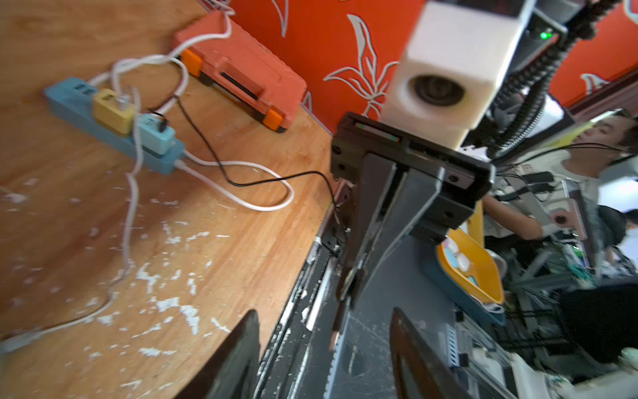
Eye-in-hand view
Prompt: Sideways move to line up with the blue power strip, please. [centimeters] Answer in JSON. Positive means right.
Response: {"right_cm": -34.0}

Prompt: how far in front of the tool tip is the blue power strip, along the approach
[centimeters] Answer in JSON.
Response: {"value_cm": 26.2}

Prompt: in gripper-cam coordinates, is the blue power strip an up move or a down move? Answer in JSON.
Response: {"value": "up"}

